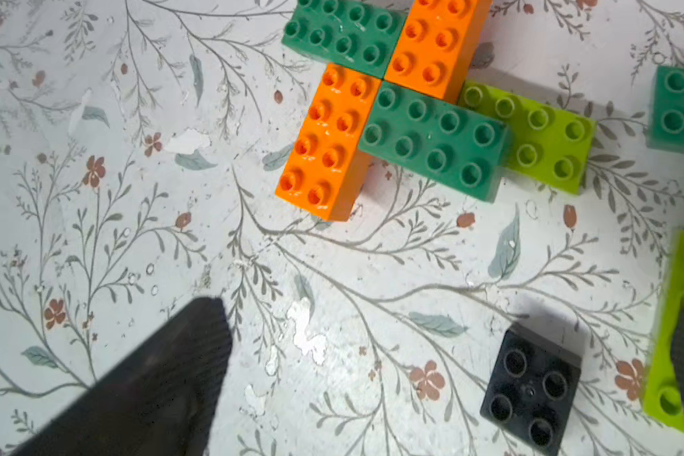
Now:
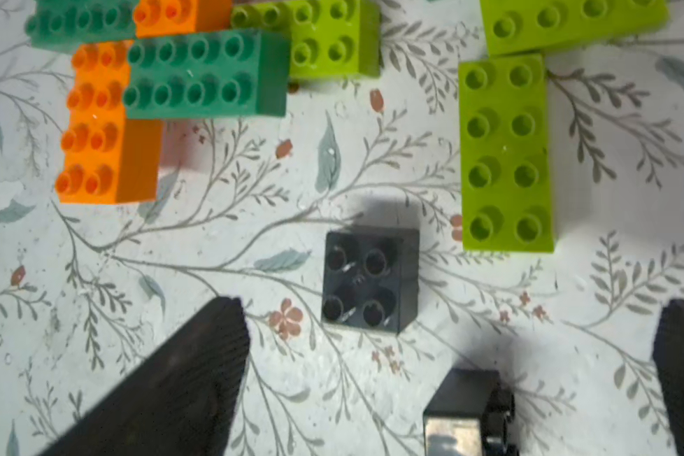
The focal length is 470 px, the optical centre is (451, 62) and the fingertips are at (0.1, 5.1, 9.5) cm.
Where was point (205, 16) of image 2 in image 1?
[451, 86]
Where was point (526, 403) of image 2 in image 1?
out of view
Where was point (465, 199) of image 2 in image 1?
[656, 365]
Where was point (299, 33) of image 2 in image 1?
[529, 135]
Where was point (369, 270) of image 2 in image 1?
[548, 389]
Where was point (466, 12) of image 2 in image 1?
[682, 172]
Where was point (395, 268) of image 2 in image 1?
[567, 395]
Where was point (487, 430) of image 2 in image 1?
out of view
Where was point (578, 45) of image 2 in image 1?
out of view
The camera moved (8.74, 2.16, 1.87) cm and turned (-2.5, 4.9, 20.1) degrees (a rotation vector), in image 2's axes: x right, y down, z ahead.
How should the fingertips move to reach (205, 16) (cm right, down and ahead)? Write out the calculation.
Same point in image 1: (451, 86)
Lens distortion: small
With the camera's turn undone = (451, 86) rotated by (2.5, -4.9, -20.1) degrees = (416, 71)
Parallax in x = 416 - 205 = 211 px
Pixels from centre = 416 - 451 = -35 px
Depth = (focal length * move right - pixels from centre * move ahead) / parallax = (470 * 8.74 - (-35) * 1.87) / 211 = (4107.8 - (-65.45)) / 211 = 4173.25 / 211 = 19.8 cm
Right of the camera ≈ -10.3 cm
Down from the camera ≈ -1.8 cm
From the fingertips = (right, down, depth) - fingertips = (-10.3, -1.8, 19.8) - (0.1, 5.1, 9.5) = (-10.4, -6.9, 10.3) cm
Is that point where the fingertips would close? no
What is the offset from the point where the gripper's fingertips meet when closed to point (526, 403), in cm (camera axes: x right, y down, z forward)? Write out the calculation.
Same point in image 1: out of view, so can't triangulate
Estimated depth ≈ 17.0 cm
Right of the camera ≈ 2.7 cm
Down from the camera ≈ 11.6 cm
From the fingertips = (right, down, depth) - fingertips = (2.7, 11.6, 17.0) - (0.1, 5.1, 9.5) = (2.6, 6.5, 7.5) cm
Is that point where the fingertips would close? no
